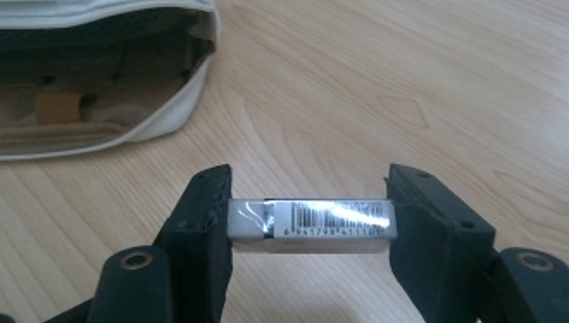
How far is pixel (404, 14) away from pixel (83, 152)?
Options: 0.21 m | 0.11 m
0.21 m
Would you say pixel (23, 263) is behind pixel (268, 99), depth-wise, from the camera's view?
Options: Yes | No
No
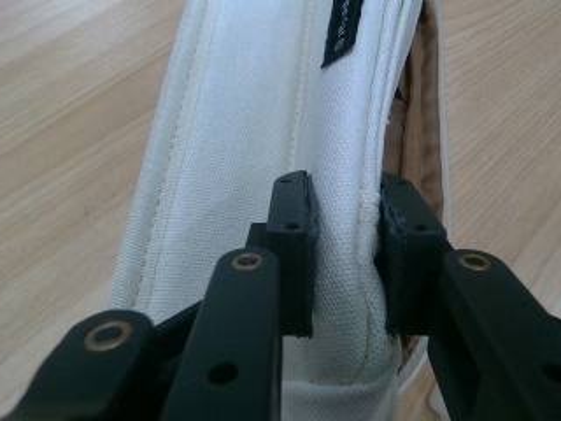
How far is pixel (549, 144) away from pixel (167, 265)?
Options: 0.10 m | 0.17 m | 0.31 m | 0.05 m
0.17 m
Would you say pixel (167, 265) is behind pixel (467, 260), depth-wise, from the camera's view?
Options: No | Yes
Yes
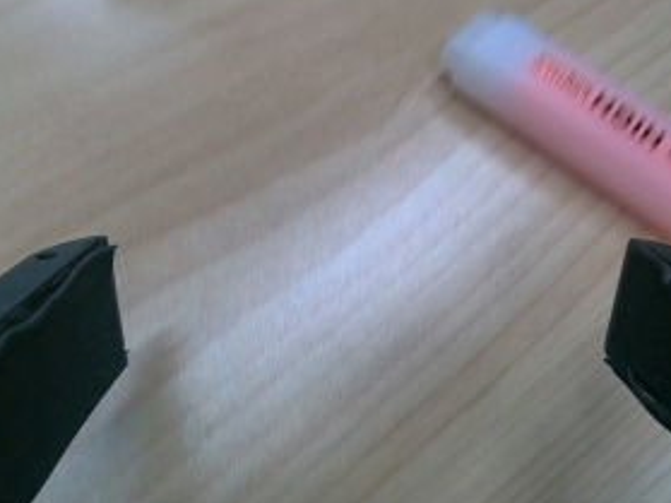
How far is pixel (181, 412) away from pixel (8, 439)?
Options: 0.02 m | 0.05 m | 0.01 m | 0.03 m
0.05 m
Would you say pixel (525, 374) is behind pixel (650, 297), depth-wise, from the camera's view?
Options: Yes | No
Yes
